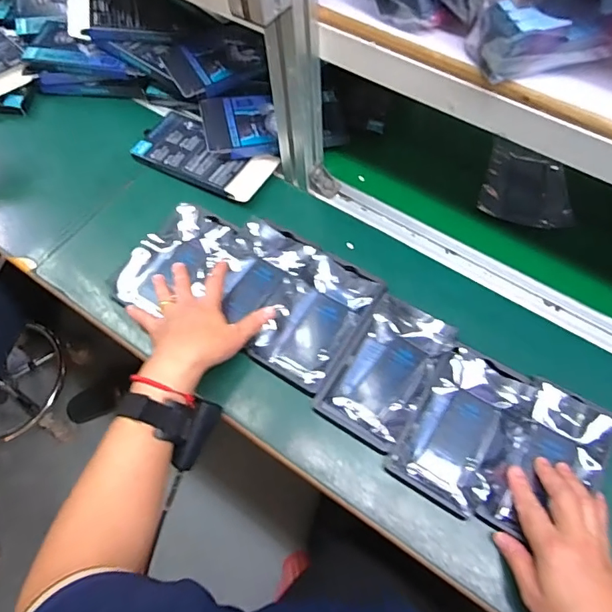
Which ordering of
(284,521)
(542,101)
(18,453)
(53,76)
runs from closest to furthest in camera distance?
1. (542,101)
2. (53,76)
3. (284,521)
4. (18,453)

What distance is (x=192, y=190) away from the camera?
0.631 meters

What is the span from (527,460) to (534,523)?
6.4 centimetres

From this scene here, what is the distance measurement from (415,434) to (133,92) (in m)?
0.637

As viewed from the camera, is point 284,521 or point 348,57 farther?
point 284,521

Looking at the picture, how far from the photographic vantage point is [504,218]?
606 millimetres

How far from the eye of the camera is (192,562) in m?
1.189

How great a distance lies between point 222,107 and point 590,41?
0.444 metres

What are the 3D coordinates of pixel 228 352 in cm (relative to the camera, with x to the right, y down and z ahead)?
(-7.9, 4.7, 49.1)

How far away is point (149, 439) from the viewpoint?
427 millimetres

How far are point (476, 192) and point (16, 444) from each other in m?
1.213

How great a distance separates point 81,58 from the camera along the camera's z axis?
697 millimetres

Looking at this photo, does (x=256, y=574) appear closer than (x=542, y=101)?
No

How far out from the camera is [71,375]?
1.258 m

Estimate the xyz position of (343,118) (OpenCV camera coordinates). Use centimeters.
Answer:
(5.0, -25.6, 64.6)

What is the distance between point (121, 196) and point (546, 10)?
532 mm

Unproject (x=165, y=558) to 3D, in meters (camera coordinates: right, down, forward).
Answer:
(-0.333, 0.597, 1.156)

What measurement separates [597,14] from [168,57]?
52.5 cm

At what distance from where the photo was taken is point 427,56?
0.435 m

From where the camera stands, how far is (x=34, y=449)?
48.48 inches

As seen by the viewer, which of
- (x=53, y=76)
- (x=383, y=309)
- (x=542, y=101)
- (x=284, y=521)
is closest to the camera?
(x=542, y=101)

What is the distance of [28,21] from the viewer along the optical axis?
749 millimetres
